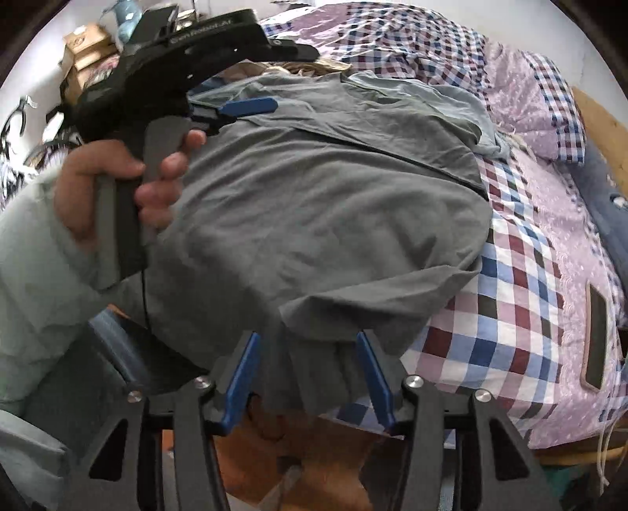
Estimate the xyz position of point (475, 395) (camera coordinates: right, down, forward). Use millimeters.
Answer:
(60, 44, 64)

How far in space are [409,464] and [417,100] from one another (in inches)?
21.84

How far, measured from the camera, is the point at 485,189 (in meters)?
0.271

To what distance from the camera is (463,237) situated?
0.210 metres

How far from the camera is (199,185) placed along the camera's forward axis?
10.44 inches

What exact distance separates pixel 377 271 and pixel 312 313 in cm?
7.5

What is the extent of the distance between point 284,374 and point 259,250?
0.374 ft

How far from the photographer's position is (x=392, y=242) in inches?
8.41

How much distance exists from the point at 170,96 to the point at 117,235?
0.095m

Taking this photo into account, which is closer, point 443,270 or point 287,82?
point 443,270

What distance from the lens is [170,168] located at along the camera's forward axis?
12.3 centimetres

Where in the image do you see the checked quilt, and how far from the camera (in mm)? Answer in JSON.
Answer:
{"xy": [510, 314], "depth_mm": 180}

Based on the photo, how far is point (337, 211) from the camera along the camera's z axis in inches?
9.12

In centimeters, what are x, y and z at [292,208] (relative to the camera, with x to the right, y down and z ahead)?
(-1.8, -6.7, 24.2)

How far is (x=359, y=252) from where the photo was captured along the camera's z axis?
0.701ft

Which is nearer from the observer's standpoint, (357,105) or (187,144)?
(187,144)

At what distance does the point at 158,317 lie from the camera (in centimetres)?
24.2

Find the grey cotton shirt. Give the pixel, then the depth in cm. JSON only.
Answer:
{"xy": [314, 203], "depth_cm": 24.0}

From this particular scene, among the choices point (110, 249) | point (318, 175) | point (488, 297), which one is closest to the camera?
point (110, 249)
